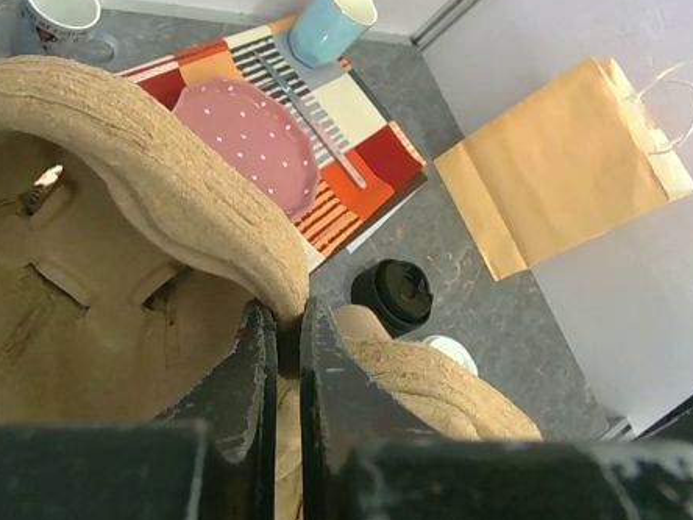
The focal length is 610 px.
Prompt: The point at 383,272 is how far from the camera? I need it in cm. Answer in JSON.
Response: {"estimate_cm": 71.1}

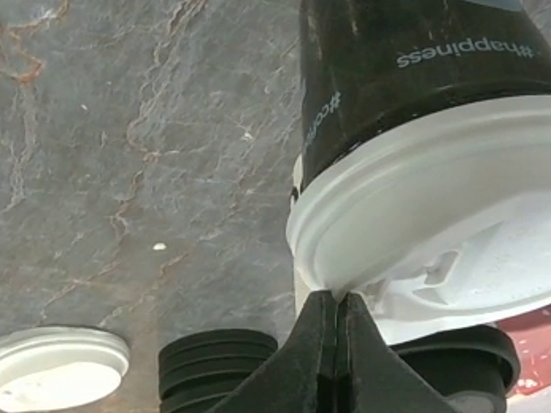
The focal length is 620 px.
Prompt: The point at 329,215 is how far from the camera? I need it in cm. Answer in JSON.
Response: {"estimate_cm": 13.9}

